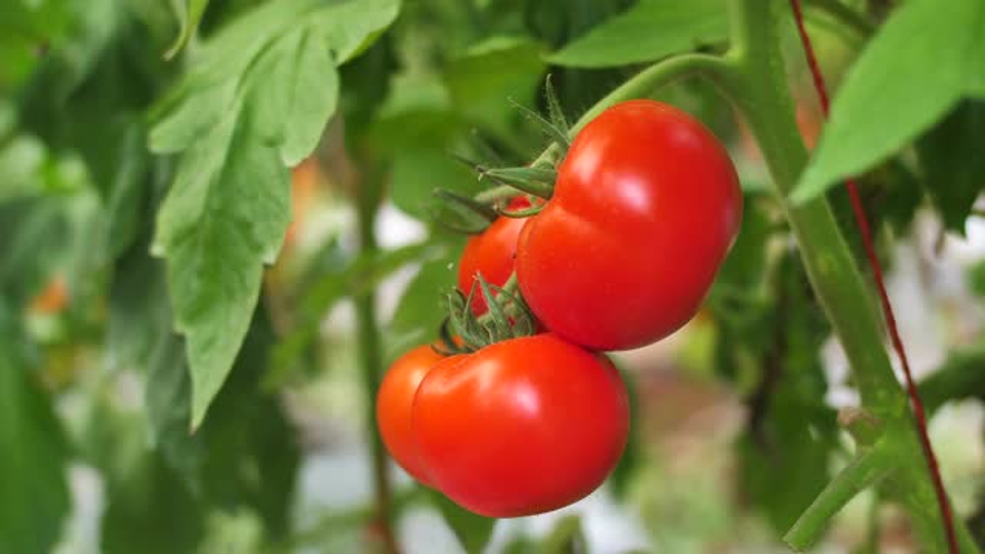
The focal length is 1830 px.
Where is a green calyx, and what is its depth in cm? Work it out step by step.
Location: (493, 320)
Opposite edges: (448, 319), (530, 311)
Size in the image = sqrt((530 - 448)^2 + (319 - 311)^2) = 82 px
True size: about 2.4 cm
Depth = focal length * true size / size in the image = 1830 * 2.4 / 82 = 53.6 cm
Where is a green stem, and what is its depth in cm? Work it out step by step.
Location: (654, 82)
Opposite edges: (571, 128), (719, 57)
Size in the image = sqrt((719 - 571)^2 + (128 - 57)^2) = 164 px
True size: about 4.9 cm
Depth = focal length * true size / size in the image = 1830 * 4.9 / 164 = 54.7 cm
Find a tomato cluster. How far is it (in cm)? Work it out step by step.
Location: (580, 303)
Opposite edges: (448, 494), (697, 122)
Size in the image = sqrt((697 - 448)^2 + (494 - 122)^2) = 448 px
True size: about 12.6 cm
Depth = focal length * true size / size in the image = 1830 * 12.6 / 448 = 51.5 cm
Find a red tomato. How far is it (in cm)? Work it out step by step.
Location: (631, 230)
Opposite edges: (570, 337), (693, 119)
Size in the image = sqrt((693 - 570)^2 + (337 - 119)^2) = 250 px
True size: about 6.9 cm
Depth = focal length * true size / size in the image = 1830 * 6.9 / 250 = 50.5 cm
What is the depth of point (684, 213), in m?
0.503
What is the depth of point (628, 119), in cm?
51.1
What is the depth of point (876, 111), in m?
0.418
